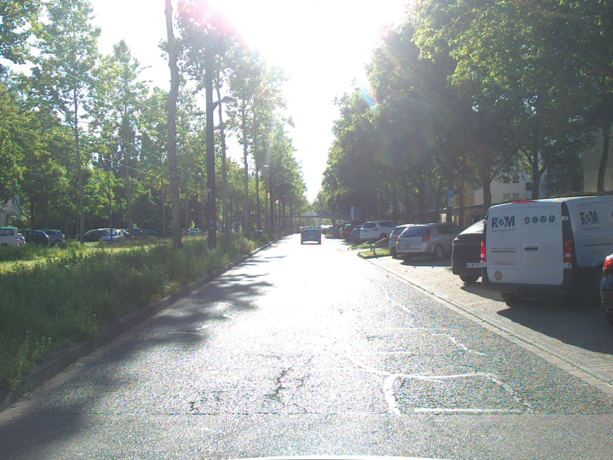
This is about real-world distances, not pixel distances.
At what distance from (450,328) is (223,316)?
3.78 metres

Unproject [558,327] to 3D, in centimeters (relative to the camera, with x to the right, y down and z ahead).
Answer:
(364, 135, 890)

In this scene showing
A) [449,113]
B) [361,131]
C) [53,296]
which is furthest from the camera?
[361,131]

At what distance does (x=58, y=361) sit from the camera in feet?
21.1

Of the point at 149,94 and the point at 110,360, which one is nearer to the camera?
the point at 110,360

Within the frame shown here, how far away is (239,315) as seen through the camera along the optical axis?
10.7m

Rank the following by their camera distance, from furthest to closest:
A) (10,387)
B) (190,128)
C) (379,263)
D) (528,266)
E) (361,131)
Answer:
(190,128)
(361,131)
(379,263)
(528,266)
(10,387)

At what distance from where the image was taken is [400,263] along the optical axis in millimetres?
24404

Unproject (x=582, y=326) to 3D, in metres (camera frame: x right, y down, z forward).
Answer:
(4.00, 1.33, 8.94)

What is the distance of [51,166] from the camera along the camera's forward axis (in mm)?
61452

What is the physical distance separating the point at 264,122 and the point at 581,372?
48.9 meters

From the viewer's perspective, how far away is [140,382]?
6.19 meters

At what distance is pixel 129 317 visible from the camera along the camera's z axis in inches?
373

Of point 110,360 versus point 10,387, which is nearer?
point 10,387

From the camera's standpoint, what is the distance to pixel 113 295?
9764 millimetres

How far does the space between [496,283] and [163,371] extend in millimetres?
6758

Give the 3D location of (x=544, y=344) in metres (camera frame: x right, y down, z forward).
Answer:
(3.02, 1.39, 7.84)

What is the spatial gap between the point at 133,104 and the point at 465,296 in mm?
44678

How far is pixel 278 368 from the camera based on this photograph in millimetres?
6716

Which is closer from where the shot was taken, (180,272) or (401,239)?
(180,272)

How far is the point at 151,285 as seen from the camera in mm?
11949

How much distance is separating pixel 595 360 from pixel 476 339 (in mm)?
1727

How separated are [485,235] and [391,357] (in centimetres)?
482
